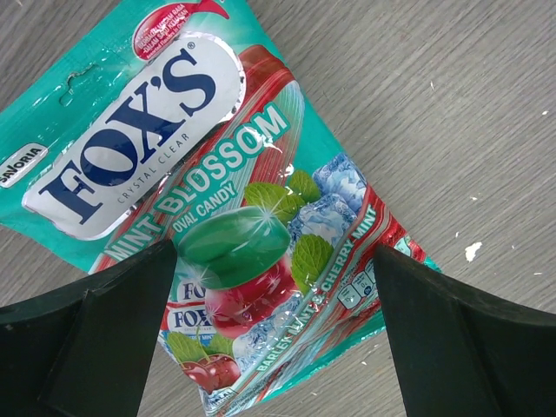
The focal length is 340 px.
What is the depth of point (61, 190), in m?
0.129
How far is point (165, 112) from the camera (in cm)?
12.2
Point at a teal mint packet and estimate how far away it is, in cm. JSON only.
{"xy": [218, 218], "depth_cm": 13.2}
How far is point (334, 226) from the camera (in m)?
0.134
